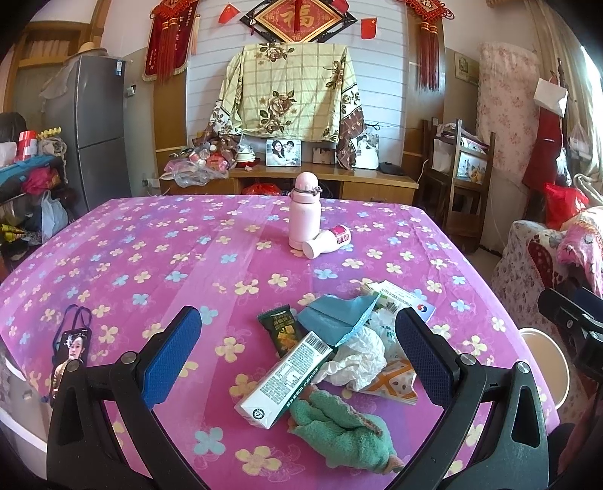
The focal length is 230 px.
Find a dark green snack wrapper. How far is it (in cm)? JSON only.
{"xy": [281, 330], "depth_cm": 29.7}
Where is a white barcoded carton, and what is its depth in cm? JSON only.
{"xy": [286, 381], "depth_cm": 20.1}
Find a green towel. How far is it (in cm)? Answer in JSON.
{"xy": [339, 434], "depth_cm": 16.3}
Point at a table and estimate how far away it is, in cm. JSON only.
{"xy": [113, 264], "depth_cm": 43.3}
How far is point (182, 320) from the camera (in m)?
0.092
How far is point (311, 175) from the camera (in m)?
0.462
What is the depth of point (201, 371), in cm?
24.9
